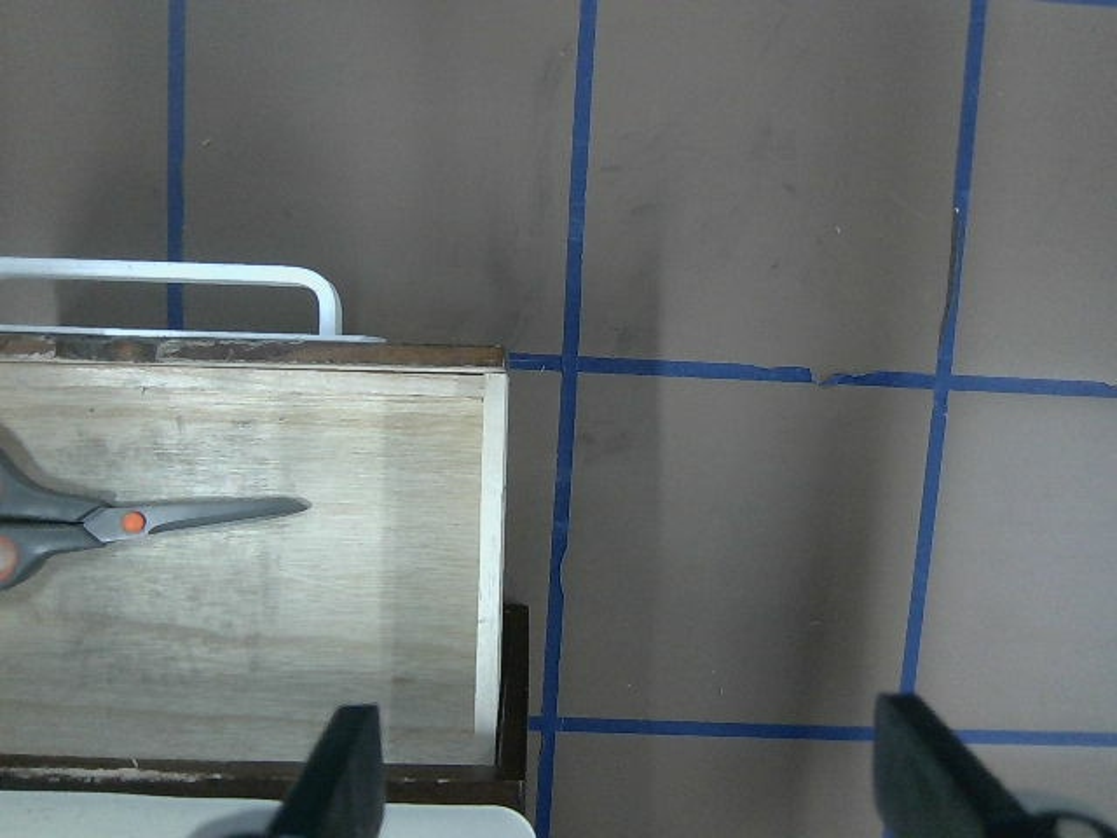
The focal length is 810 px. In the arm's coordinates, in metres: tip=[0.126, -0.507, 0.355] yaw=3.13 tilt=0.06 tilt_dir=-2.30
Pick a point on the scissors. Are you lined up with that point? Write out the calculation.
Scissors: at (44, 522)
Spot straight below the gripper: (566, 478)
Error right in the picture ≈ -0.253 m
Error up in the picture ≈ 0.002 m
Picture right, in the arm's axes = (cos(yaw), sin(yaw)) = (cos(3.13), sin(3.13)) = (-1.000, 0.012)
Picture up, in the arm's axes = (-sin(yaw), cos(yaw)) = (-0.012, -1.000)
Move = error right * picture right + error up * picture up = -0.253 * (-1.000, 0.012) + 0.002 * (-0.012, -1.000) = (0.253, -0.005) m
New position = tip + move = (0.126, -0.507) + (0.253, -0.005) = (0.379, -0.512) m
Distance to move = sqrt(0.253^2 + (-0.005)^2) = 0.253 m
Lined up (within 0.02 m)? 0.253 >= 0.02, so no
